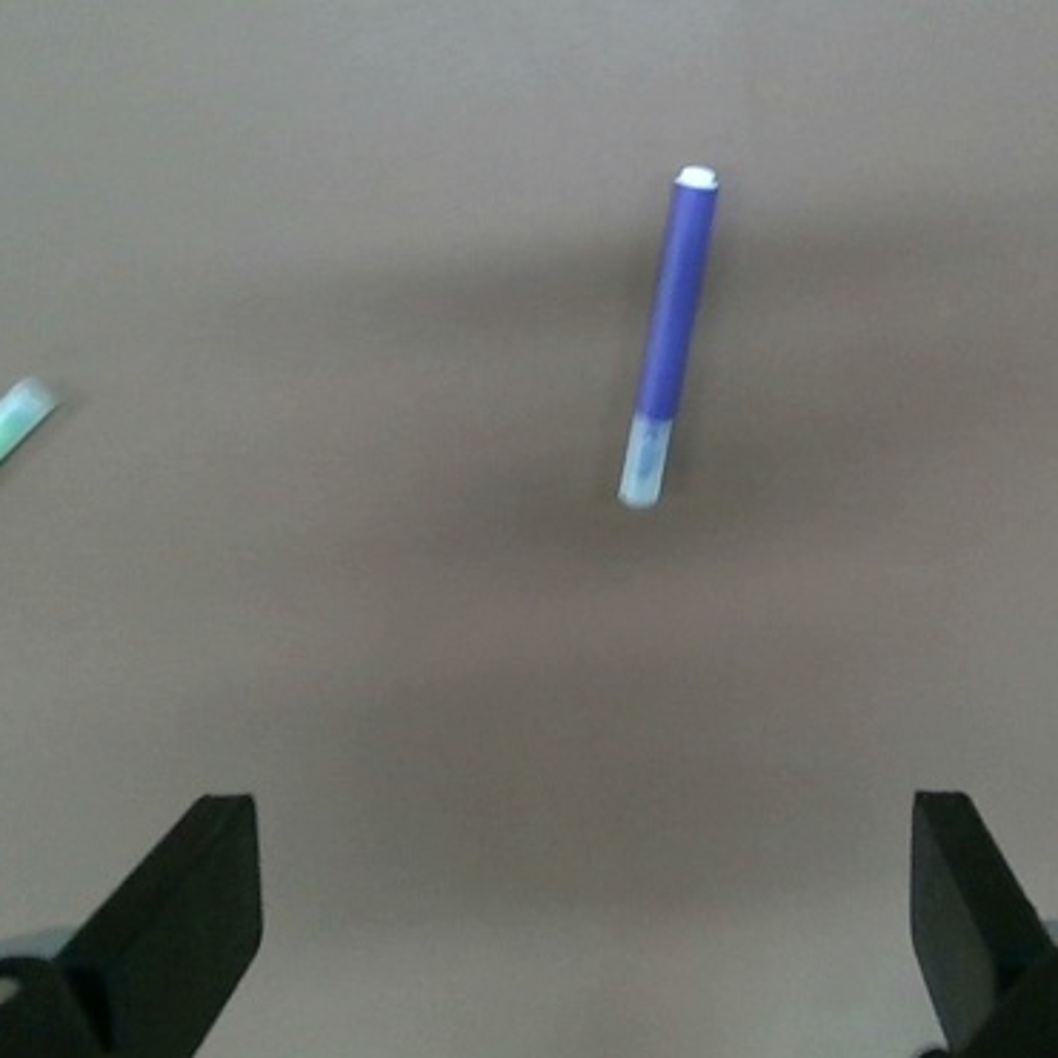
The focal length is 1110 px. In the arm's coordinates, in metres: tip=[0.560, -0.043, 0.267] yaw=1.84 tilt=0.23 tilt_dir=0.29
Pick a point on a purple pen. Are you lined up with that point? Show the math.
Purple pen: at (670, 338)
Where the gripper would land: (625, 334)
Offset right in the picture ≈ 0.018 m
Offset up in the picture ≈ 0.000 m
Picture right, in the arm's axes = (cos(yaw), sin(yaw)) = (cos(1.84), sin(1.84)) = (-0.266, 0.964)
Picture up, in the arm's axes = (-sin(yaw), cos(yaw)) = (-0.964, -0.266)
Move = offset right × picture right + offset up × picture up = 0.018 × (-0.266, 0.964) + 0.000 × (-0.964, -0.266) = (-0.005, 0.017) m
New position = tip + move = (0.560, -0.043) + (-0.005, 0.017) = (0.555, -0.026) m
Distance to move = √((-0.005)² + 0.017²) = 0.018 m
Lined up (within 0.02 m)? 0.018 < 0.02, so yes
